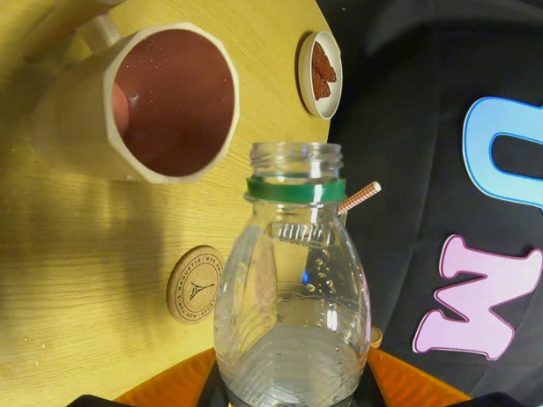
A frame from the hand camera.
Input: Let me know the depth of the spot at pixel <528, 331>. (in cm) Round it.
Output: ~42 cm
Input: Which sits closer to the camera, the spot at pixel <409, 257> or the spot at pixel <204, 395>, in this frame?
Output: the spot at pixel <204, 395>
Input: how far away is the spot at pixel <349, 191> from the camera in this shot
(in cm) Round it.
Output: ~65 cm
Input: Would the spot at pixel <460, 204> be more than 100 cm from the camera in this shot?
Output: no
Input: Tell me the distance from the viewpoint to the spot at pixel <200, 170>. (in cm) Round it.
Output: ~11 cm
Input: Kindly provide the distance between the spot at pixel <349, 191> and the spot at pixel <409, 257>. (in cm) Round it.
Output: ~22 cm
